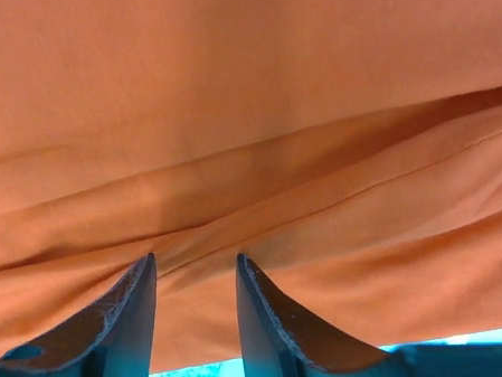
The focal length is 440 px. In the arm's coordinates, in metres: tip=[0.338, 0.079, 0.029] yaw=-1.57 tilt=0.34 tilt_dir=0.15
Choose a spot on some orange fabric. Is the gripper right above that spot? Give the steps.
Orange fabric: pixel (332, 111)
Spot straight below the gripper: (196, 246)
Error right in the image ≈ 0.043 m
Error up in the image ≈ 0.050 m
Image right, in the arm's axes = (cos(yaw), sin(yaw)) = (cos(-1.57), sin(-1.57)) = (0.001, -1.000)
Image up, in the arm's axes = (-sin(yaw), cos(yaw)) = (1.000, 0.001)
Move = error right × image right + error up × image up = 0.043 × (0.001, -1.000) + 0.050 × (1.000, 0.001) = (0.050, -0.043) m
Goal = tip + move = (0.338, 0.079) + (0.050, -0.043) = (0.388, 0.036) m
Length of the move = √(0.050² + (-0.043)²) = 0.066 m
Lined up (within 0.02 m)? 0.066 ≥ 0.02, so no
